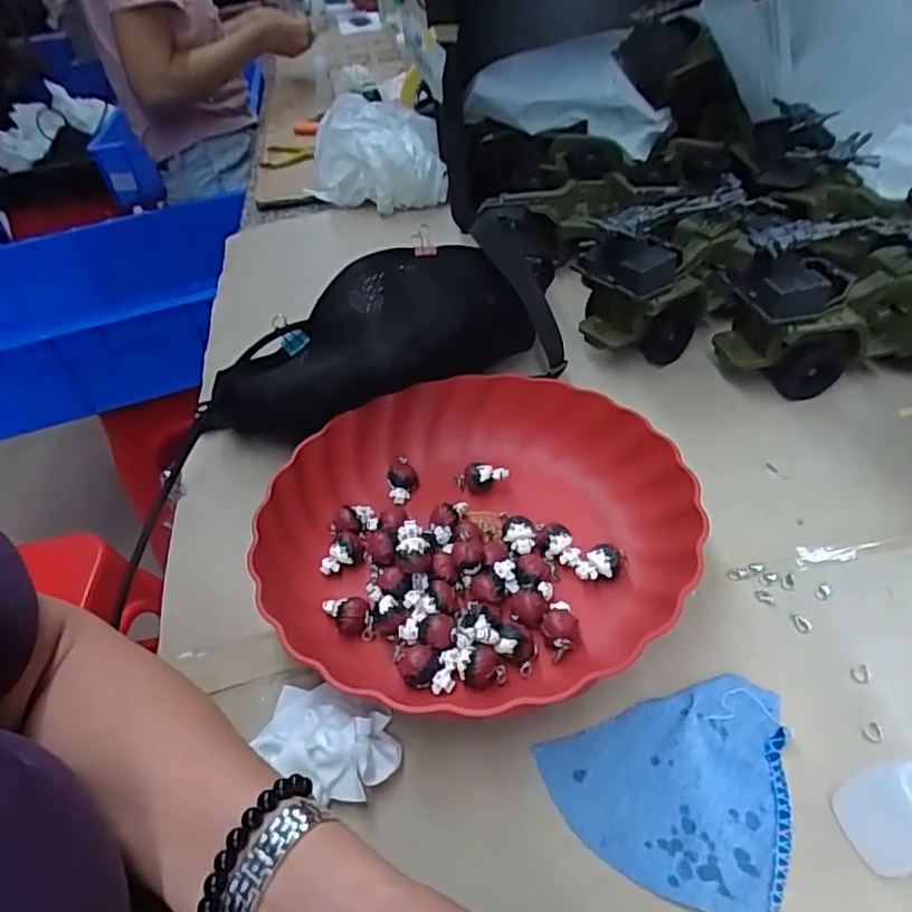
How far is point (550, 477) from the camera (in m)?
0.359
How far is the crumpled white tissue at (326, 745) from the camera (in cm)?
31.0
